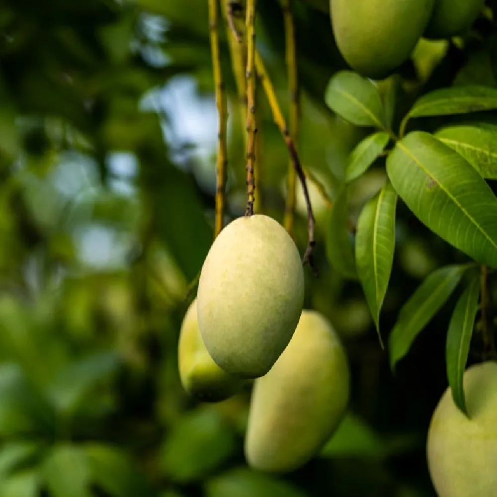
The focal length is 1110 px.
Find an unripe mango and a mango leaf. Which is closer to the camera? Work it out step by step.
Unripe mango: pixel (250, 294), depth ≈ 67.3 cm
Mango leaf: pixel (376, 249), depth ≈ 75.1 cm
Comparison: 67.3 < 75.1
Closer to the camera: unripe mango
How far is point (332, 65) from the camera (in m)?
0.962
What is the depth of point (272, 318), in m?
0.671
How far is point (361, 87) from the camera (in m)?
0.813
